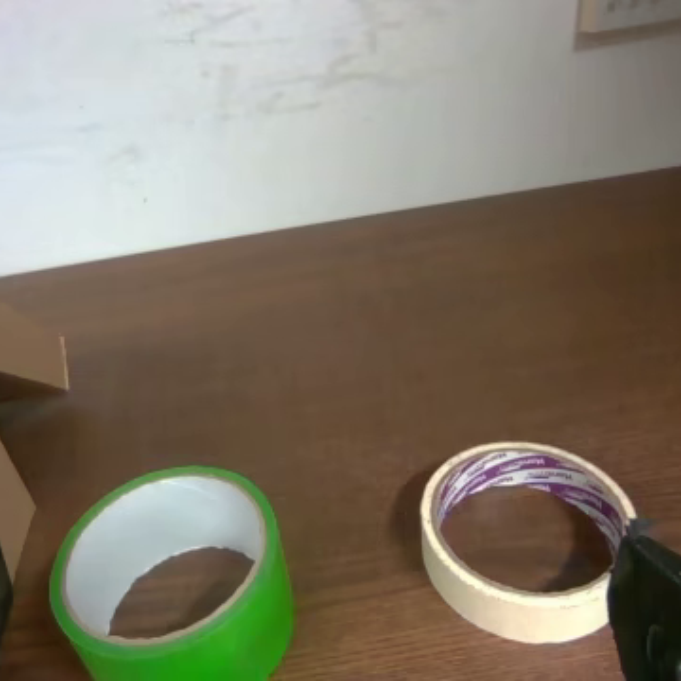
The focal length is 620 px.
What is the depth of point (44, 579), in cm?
29.4
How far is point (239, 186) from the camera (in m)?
0.59
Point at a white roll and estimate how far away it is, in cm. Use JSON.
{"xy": [524, 615], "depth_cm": 23.1}
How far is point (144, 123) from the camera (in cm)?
54.8
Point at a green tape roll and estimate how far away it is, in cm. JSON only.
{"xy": [184, 509], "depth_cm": 28.0}
